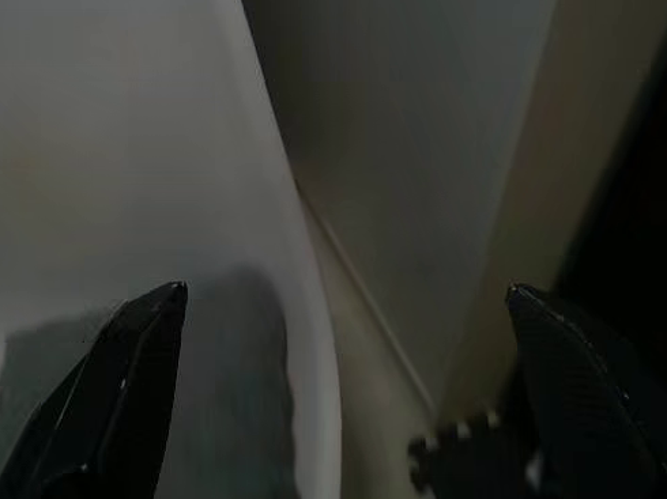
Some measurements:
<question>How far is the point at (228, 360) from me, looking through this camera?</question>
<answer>392 mm</answer>
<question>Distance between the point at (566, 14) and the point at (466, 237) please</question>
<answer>264 mm</answer>
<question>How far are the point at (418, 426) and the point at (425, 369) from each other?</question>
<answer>111 mm</answer>
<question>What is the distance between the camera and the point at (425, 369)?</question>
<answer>847 mm</answer>
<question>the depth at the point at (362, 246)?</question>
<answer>933 mm</answer>
